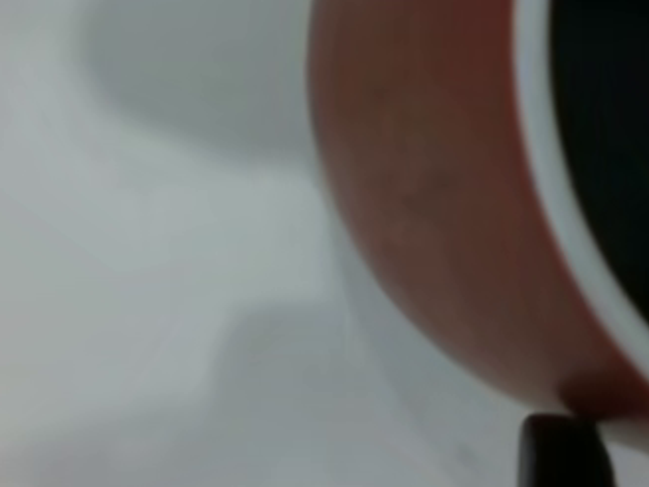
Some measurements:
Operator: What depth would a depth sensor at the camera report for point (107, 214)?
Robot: 0.189m
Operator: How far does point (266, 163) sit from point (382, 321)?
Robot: 0.032m
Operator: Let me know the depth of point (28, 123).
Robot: 0.186m
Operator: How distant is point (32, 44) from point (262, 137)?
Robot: 0.038m
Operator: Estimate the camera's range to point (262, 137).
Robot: 0.191m
